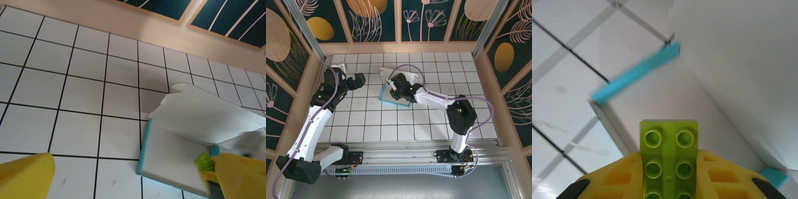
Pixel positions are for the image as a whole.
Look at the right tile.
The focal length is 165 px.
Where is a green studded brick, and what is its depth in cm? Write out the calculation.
Pixel: (669, 145)
Edge pixels: (641, 159), (696, 159)
Size in pixels = 696 − 641 = 55 px
Real size ≈ 2.7 cm
Distance = focal length × real size ÷ size in pixels = 165 × 2.7 ÷ 55 = 8.1 cm
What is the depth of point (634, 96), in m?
0.218
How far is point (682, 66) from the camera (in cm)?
23.5
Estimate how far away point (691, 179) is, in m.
0.081
